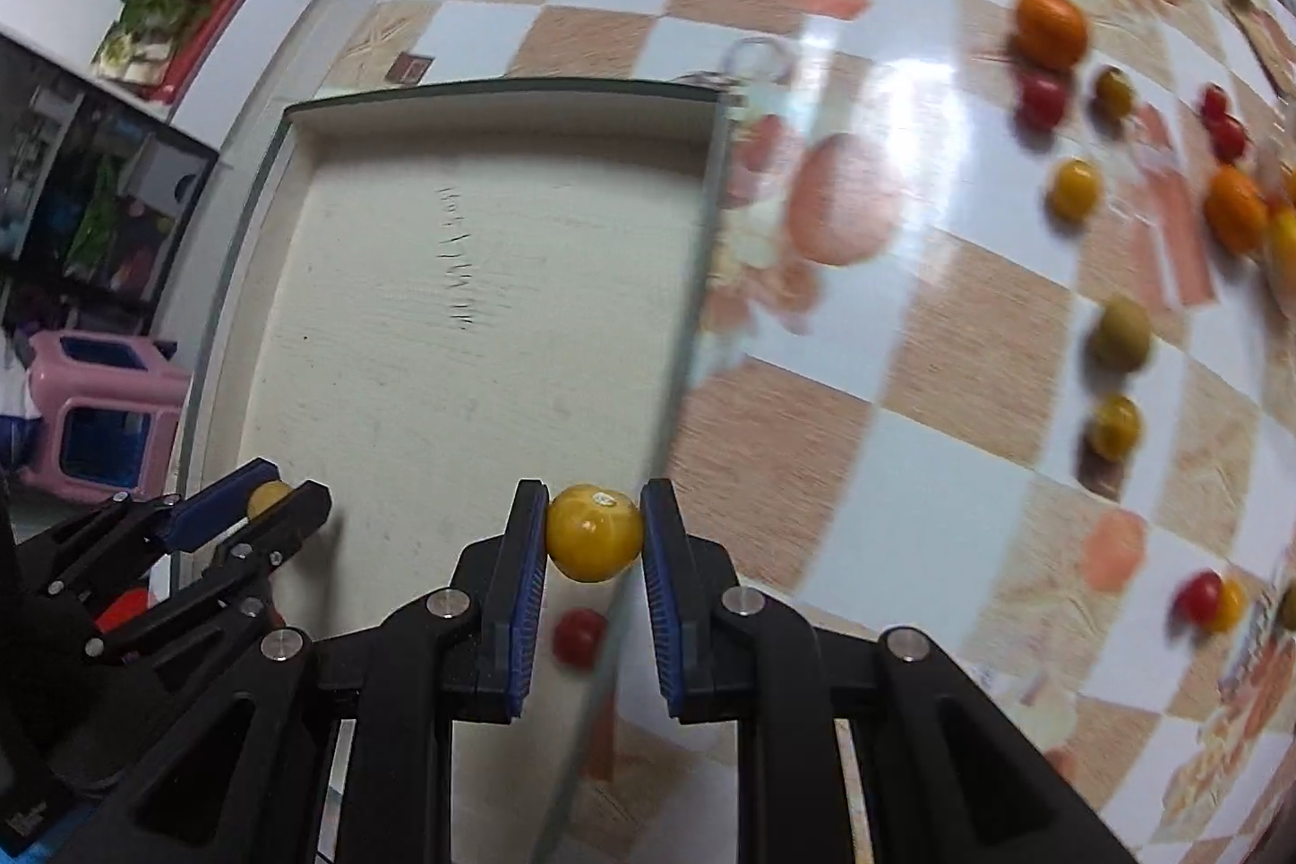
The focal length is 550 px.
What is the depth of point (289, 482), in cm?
21.7
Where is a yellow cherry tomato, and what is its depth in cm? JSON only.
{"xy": [592, 526], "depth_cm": 10.7}
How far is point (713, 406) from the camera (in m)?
0.173
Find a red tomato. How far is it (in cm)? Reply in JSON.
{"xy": [577, 639], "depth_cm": 15.5}
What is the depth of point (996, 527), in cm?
13.5
